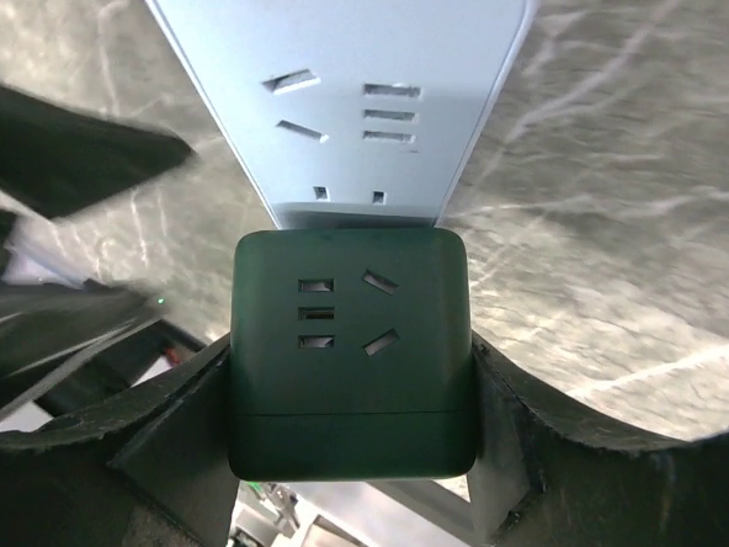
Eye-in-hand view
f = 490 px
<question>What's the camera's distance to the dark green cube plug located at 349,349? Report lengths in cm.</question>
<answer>about 10.7 centimetres</answer>
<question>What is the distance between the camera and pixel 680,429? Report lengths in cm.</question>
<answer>about 20.9 centimetres</answer>
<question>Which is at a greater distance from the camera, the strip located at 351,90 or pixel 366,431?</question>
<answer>pixel 366,431</answer>
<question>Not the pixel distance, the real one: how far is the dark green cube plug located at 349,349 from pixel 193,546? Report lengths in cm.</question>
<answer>about 4.9 centimetres</answer>
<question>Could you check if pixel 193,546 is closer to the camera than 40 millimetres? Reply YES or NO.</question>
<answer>NO</answer>
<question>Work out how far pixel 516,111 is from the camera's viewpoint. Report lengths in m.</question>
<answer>about 0.148 metres</answer>
